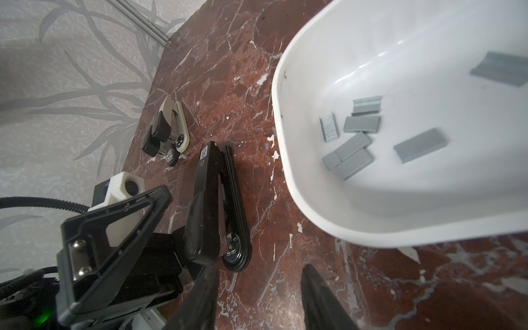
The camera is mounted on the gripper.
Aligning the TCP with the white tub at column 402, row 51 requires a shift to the right.
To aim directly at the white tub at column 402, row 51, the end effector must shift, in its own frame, up.
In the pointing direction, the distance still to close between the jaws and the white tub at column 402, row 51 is 12cm.
